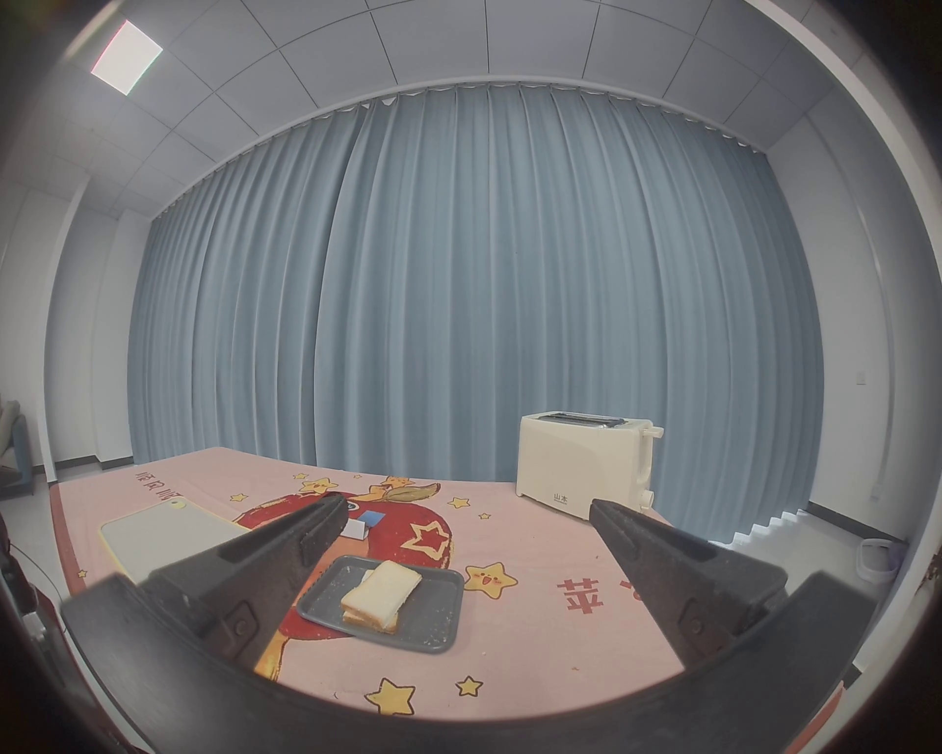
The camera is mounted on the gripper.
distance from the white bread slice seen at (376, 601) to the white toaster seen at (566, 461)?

325 mm

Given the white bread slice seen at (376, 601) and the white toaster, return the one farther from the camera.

The white toaster

